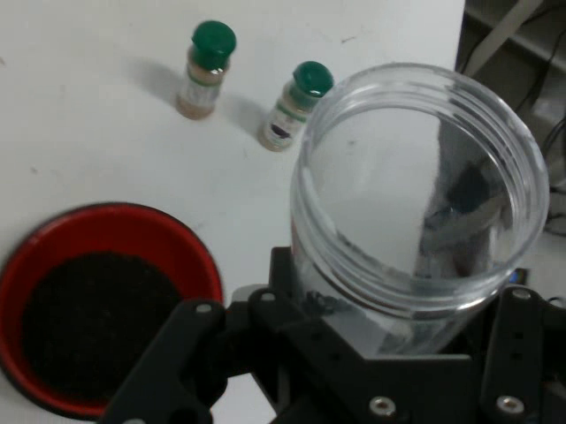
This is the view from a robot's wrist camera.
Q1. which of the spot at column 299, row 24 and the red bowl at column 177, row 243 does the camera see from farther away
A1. the spot at column 299, row 24

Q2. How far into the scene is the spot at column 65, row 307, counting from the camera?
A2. 39.3 cm

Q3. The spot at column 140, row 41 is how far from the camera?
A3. 54.3 cm

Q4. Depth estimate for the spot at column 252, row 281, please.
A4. 47.9 cm

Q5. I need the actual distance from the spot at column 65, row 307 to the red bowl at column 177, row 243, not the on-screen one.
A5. 9.2 cm

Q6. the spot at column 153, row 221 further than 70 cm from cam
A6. no

